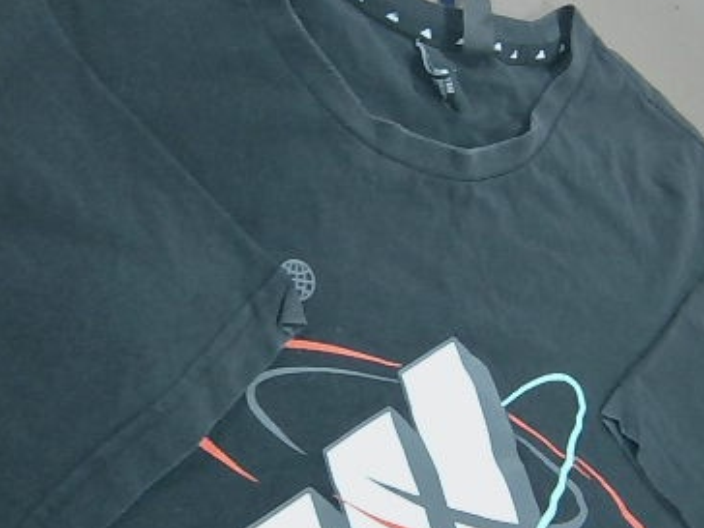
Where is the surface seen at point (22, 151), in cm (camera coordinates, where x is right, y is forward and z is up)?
(-11.7, 32.3, 4.0)

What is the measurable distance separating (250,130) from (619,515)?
10.07 inches

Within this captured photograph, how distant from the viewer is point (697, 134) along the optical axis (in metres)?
0.543

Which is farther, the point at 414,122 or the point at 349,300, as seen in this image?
the point at 414,122

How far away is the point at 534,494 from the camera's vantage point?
16.18 inches

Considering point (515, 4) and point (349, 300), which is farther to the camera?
point (515, 4)

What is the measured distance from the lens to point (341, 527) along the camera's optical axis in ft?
1.162

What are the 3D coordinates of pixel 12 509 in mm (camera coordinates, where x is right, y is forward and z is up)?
(-109, 286, -79)

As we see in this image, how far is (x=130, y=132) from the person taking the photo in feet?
1.137

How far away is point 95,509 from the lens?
0.303m

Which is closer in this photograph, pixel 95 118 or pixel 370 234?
pixel 95 118

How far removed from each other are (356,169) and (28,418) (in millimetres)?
175

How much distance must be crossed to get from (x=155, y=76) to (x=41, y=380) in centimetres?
12.9

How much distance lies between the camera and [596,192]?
483mm

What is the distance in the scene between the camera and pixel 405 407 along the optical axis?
1.261 ft

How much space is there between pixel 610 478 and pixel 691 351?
95mm

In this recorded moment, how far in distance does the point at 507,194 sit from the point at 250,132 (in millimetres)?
139

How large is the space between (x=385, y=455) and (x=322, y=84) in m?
0.162

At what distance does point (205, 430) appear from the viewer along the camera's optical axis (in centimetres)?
33.2

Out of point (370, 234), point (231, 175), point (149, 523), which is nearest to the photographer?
point (149, 523)

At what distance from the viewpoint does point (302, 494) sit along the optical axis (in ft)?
1.146

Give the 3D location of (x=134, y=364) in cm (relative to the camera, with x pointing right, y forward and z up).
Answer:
(-7.9, 32.4, -3.6)

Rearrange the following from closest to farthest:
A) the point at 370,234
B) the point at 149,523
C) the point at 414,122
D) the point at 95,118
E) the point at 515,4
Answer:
1. the point at 149,523
2. the point at 95,118
3. the point at 370,234
4. the point at 414,122
5. the point at 515,4
